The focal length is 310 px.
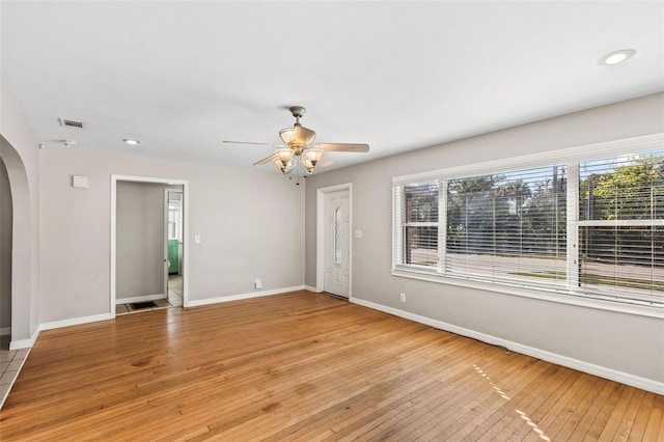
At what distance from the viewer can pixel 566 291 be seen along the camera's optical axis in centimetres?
311

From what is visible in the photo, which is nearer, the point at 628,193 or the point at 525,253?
the point at 628,193

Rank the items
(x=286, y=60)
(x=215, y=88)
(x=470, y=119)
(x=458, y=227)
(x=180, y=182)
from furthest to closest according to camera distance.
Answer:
(x=180, y=182)
(x=458, y=227)
(x=470, y=119)
(x=215, y=88)
(x=286, y=60)

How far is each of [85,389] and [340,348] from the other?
7.83 ft

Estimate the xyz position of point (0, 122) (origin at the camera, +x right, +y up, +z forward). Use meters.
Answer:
(-2.43, 0.72, 2.29)

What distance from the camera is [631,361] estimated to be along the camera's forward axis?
271 cm

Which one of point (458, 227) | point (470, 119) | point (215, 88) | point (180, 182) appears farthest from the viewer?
point (180, 182)

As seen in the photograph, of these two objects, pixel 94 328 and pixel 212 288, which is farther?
pixel 212 288

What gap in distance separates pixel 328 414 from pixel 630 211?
10.2 feet

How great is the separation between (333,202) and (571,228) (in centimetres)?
394

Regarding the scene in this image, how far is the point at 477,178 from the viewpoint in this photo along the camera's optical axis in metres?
3.88

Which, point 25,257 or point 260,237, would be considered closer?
point 25,257

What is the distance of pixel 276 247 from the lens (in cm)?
636

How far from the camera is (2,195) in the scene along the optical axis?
13.2ft

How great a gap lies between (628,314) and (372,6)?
326cm

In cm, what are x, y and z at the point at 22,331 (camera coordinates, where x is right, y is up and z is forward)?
(-355, -127, 358)

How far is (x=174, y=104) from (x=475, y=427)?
3515mm

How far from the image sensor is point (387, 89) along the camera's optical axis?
2.53 metres

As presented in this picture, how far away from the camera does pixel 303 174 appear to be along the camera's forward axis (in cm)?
648

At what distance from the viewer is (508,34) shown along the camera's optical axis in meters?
1.81

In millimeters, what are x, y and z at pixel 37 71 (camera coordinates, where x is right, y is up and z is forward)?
(-2048, 1044, 2178)

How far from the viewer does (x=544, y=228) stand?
328cm

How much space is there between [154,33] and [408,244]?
13.0 feet
